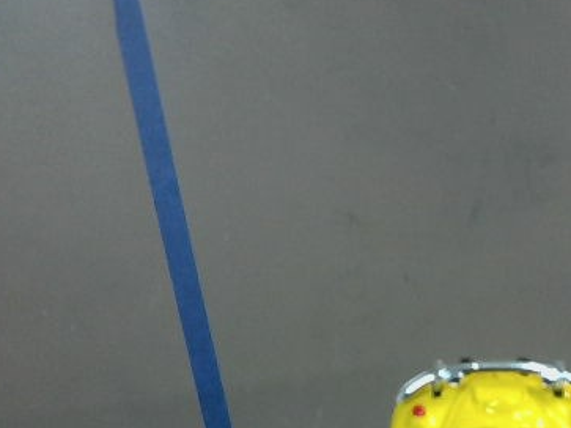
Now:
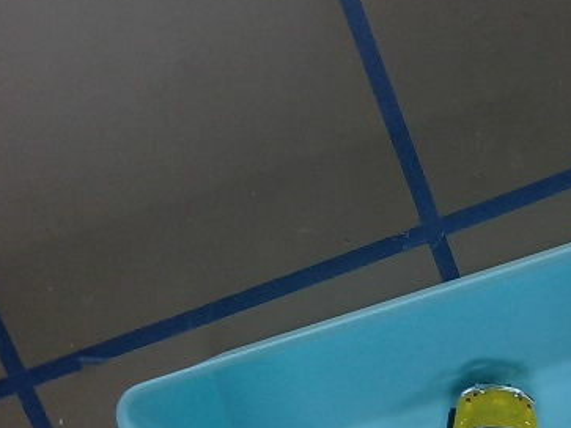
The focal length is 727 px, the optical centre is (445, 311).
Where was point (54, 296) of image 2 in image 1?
out of view
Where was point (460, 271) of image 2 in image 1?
out of view
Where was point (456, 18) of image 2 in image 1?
[315, 264]
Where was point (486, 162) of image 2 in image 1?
out of view
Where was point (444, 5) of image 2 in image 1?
[301, 246]
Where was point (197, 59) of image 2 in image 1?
out of view
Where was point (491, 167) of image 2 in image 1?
out of view
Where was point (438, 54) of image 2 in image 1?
[282, 305]
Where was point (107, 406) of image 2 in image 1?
out of view
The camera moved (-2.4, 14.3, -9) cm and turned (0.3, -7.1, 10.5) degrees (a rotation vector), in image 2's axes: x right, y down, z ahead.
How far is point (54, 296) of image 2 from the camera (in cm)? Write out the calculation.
In image 1: out of view, so can't triangulate
Depth ≈ 39.1 cm
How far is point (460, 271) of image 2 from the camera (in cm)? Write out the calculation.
In image 1: out of view, so can't triangulate
Depth ≈ 39.7 cm
